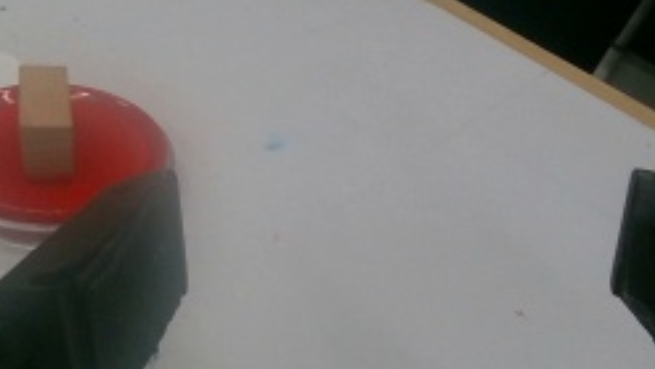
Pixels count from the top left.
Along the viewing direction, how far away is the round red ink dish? 17.7 cm
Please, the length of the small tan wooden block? 3.9 cm
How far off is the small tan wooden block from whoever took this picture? 18.9 cm
